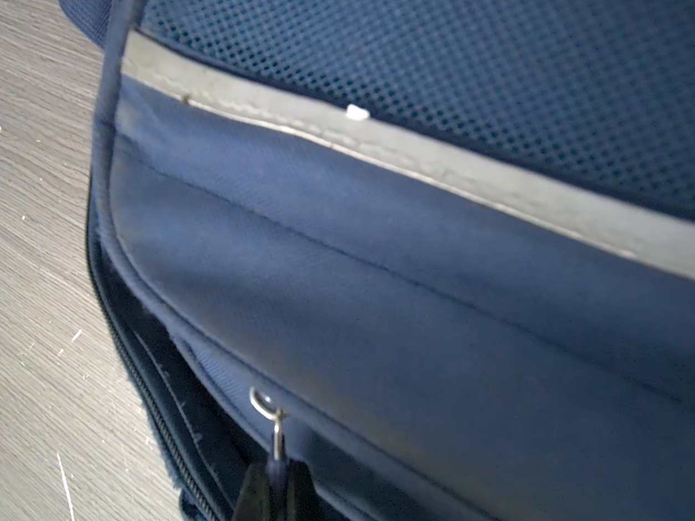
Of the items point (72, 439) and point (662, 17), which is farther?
point (72, 439)

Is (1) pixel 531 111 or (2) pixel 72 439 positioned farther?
(2) pixel 72 439

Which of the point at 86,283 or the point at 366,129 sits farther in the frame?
the point at 86,283

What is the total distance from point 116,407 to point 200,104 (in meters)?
0.196

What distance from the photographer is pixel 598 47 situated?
2.70 inches

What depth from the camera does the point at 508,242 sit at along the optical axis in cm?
7.1

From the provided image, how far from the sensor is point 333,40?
7.3 cm

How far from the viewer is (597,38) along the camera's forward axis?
6.9 centimetres

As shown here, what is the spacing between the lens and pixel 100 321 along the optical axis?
201 millimetres

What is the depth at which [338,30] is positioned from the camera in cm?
7.3

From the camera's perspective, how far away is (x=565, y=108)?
70 mm

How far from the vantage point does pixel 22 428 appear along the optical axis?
0.216 m

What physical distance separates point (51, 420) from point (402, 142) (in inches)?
10.63

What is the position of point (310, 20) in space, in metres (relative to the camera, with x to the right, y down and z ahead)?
(-0.008, -0.044, 0.073)

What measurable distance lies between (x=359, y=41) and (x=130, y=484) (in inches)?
9.53

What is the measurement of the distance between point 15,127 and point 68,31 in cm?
6.9

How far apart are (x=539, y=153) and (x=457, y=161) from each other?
0.043 ft

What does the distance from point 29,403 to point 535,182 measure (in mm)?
300

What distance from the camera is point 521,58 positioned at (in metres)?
0.070

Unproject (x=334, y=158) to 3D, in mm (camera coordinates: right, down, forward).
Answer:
(-3, -19, 74)

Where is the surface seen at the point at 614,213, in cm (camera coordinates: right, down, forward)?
(4.2, -0.7, 6.9)
